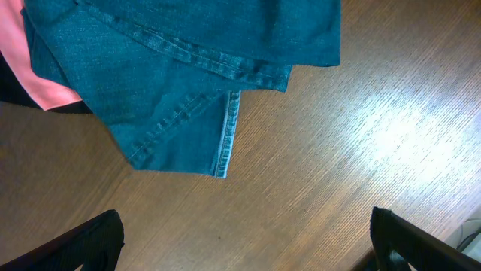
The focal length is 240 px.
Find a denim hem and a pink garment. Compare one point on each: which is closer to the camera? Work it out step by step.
Denim hem: pixel (226, 145), depth ≈ 28.5 cm
Pink garment: pixel (52, 96), depth ≈ 23.7 cm
Depths: 23.7 < 28.5
Closer to the camera: pink garment
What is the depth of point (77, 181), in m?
0.303
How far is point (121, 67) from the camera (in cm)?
21.1
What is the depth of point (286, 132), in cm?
29.3
